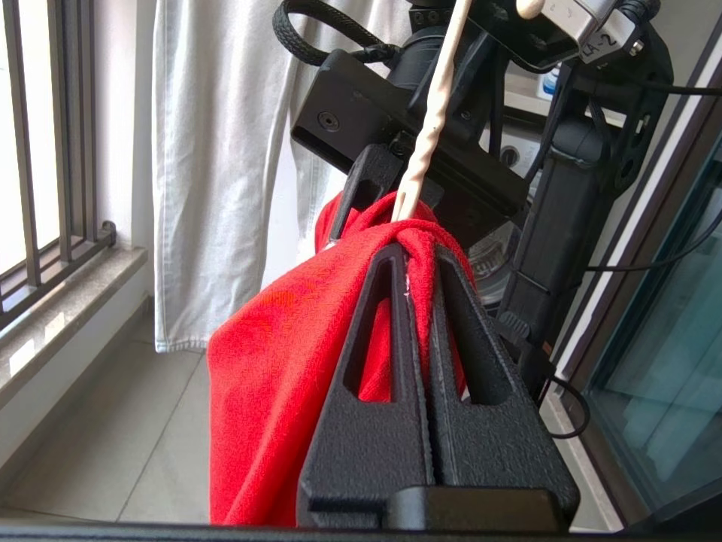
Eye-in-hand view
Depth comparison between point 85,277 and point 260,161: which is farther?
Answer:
point 85,277
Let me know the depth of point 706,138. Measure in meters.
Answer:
1.29
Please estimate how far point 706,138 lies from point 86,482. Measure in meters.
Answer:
1.75
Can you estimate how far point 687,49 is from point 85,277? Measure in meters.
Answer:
1.67
